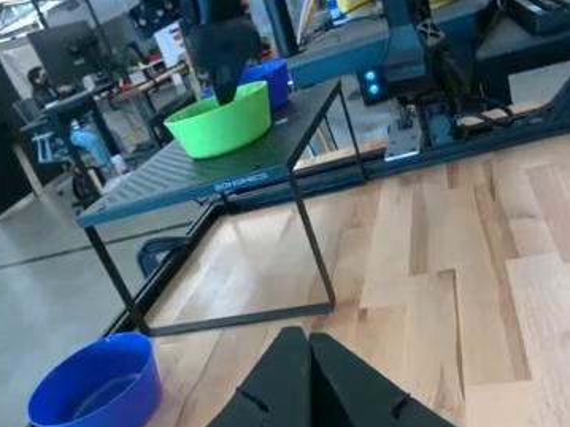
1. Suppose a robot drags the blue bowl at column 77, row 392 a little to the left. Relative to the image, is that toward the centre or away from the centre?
Away from the centre
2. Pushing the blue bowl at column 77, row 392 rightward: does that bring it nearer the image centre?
Yes
